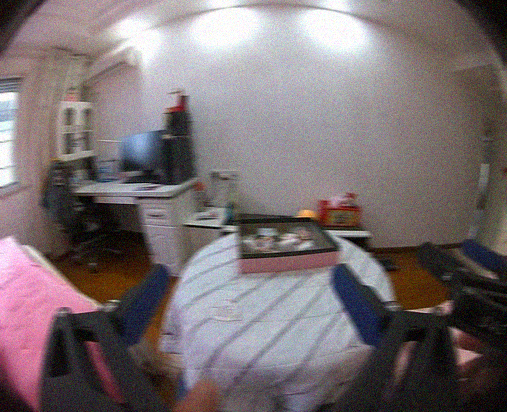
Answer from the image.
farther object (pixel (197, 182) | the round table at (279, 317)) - pixel (197, 182)
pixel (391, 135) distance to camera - 4.6 feet
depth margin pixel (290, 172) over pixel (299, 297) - 4.1 feet
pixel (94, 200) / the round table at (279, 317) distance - 6.2 feet
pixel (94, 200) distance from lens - 4.7 feet
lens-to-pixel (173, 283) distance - 4.6 feet
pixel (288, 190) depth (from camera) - 5.5 feet
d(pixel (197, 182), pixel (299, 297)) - 4.8 feet
